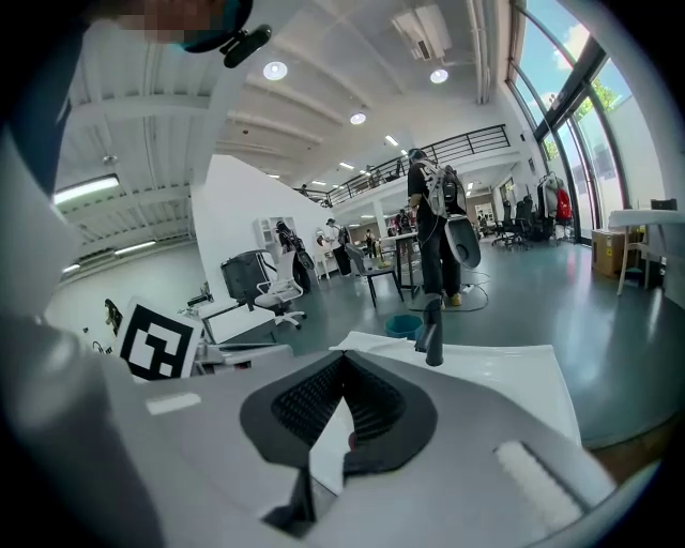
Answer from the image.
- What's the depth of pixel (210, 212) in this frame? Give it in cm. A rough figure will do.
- Roughly 222 cm.
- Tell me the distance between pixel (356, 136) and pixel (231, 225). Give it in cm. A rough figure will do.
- My estimate is 604 cm.
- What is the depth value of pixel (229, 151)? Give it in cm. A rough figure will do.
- It's roughly 456 cm from the lens.
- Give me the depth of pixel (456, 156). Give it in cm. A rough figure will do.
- Its depth is about 379 cm.
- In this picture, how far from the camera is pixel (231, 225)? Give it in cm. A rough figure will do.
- The depth is 266 cm.
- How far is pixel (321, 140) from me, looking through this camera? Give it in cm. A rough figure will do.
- The camera is 582 cm from pixel (321, 140).
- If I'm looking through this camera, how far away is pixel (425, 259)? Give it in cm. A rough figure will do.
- Estimated at 137 cm.
